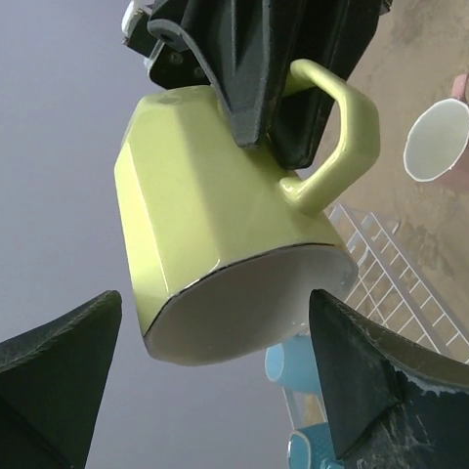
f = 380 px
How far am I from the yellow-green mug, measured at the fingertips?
1.7 inches

